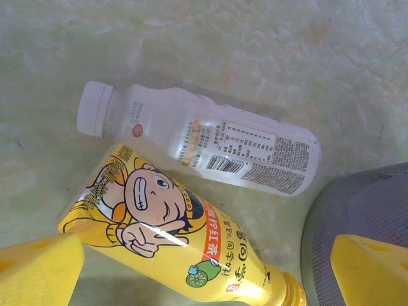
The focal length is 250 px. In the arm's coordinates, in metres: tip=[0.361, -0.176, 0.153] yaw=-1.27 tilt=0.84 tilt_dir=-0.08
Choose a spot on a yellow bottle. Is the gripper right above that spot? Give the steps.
Yellow bottle: pixel (171, 239)
Where the gripper would land: (167, 225)
Error right in the image ≈ 0.004 m
Error up in the image ≈ -0.008 m
Image right, in the arm's axes = (cos(yaw), sin(yaw)) = (cos(-1.27), sin(-1.27)) = (0.296, -0.955)
Image up, in the arm's axes = (-sin(yaw), cos(yaw)) = (0.955, 0.296)
Move = error right × image right + error up × image up = 0.004 × (0.296, -0.955) + (-0.008) × (0.955, 0.296) = (-0.006, -0.006) m
Goal = tip + move = (0.361, -0.176) + (-0.006, -0.006) = (0.355, -0.182) m
Length of the move = √((-0.006)² + (-0.006)²) = 0.008 m
Lined up (within 0.02 m)? 0.008 < 0.02, so yes
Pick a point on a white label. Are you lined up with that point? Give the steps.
White label: pixel (217, 148)
Where the gripper would land: (167, 225)
Error right in the image ≈ 0.037 m
Error up in the image ≈ 0.055 m
Image right, in the arm's axes = (cos(yaw), sin(yaw)) = (cos(-1.27), sin(-1.27)) = (0.296, -0.955)
Image up, in the arm's axes = (-sin(yaw), cos(yaw)) = (0.955, 0.296)
Move = error right × image right + error up × image up = 0.037 × (0.296, -0.955) + 0.055 × (0.955, 0.296) = (0.063, -0.019) m
Goal = tip + move = (0.361, -0.176) + (0.063, -0.019) = (0.424, -0.195) m
Length of the move = √(0.063² + (-0.019)²) = 0.066 m
Lined up (within 0.02 m)? 0.066 ≥ 0.02, so no
